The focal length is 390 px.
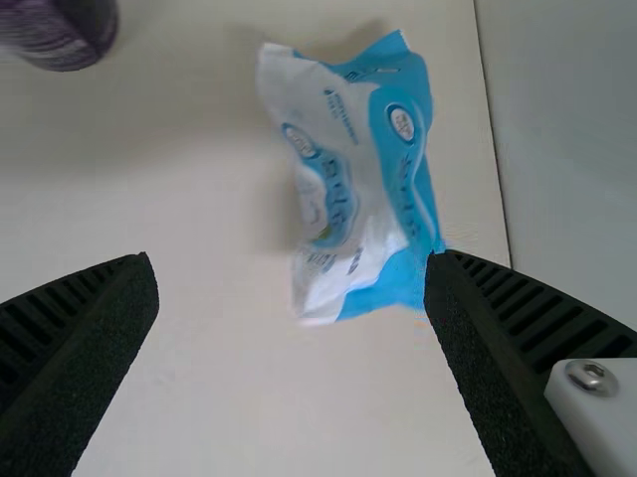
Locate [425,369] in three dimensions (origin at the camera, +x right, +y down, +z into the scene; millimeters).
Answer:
(67, 83, 246)

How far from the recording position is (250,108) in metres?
0.212

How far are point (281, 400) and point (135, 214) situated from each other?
5.23 inches

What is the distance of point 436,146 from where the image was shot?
9.32 inches

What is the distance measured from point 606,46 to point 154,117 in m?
0.212

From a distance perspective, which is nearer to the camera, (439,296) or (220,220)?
(439,296)

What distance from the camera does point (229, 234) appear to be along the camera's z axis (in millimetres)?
215

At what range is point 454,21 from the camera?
234mm

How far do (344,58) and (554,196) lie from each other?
5.49 inches

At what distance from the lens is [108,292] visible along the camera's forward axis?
92 mm

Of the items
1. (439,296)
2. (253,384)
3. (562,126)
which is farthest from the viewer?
(253,384)

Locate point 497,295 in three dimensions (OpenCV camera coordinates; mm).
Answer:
(41, 13, 90)

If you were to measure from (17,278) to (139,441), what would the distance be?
107 mm

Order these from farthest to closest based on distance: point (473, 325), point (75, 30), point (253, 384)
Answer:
1. point (253, 384)
2. point (75, 30)
3. point (473, 325)

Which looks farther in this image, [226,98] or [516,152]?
[516,152]

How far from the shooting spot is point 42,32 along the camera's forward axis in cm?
15.3

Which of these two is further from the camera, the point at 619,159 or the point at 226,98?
the point at 226,98

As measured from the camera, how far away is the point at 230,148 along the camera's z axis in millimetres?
212

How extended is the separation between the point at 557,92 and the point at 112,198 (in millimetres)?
233

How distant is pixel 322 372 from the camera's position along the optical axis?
23.2 centimetres

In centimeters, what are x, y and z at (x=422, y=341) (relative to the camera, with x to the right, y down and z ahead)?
(6.4, 6.5, 24.4)

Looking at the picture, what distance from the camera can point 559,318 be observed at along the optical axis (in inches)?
3.09

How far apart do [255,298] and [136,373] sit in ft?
0.244
